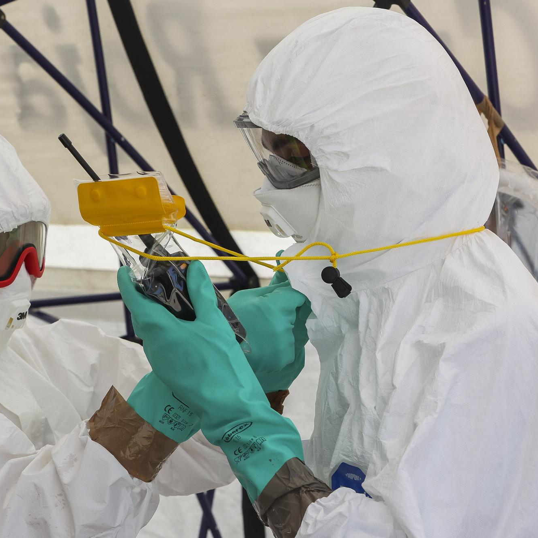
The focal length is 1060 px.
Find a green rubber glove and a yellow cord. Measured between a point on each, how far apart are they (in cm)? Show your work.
Green rubber glove: at (213, 379), depth: about 121.9 cm
Yellow cord: at (281, 258), depth: about 126.2 cm
Difference in the image plane: about 16.3 cm
Depth difference = 126.2 - 121.9 = 4.3 cm
Straight-line distance = sqrt(difference in the image plane^2 + depth difference^2) = sqrt(16.3^2 + 4.3^2) = 16.9 cm
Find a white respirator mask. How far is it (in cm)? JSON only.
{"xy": [290, 208], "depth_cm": 127.7}
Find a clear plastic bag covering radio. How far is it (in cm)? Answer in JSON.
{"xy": [165, 271], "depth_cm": 126.1}
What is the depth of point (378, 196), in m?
1.189
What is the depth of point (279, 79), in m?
1.219
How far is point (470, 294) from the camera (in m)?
1.149
